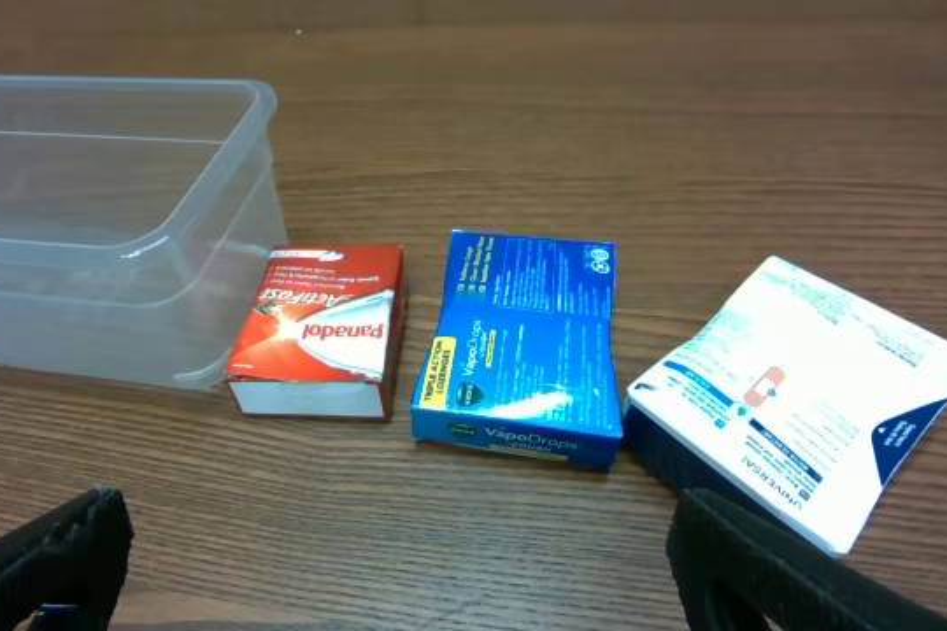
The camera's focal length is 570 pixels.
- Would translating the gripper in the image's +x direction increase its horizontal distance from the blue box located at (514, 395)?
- No
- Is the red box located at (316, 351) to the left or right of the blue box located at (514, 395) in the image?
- Left
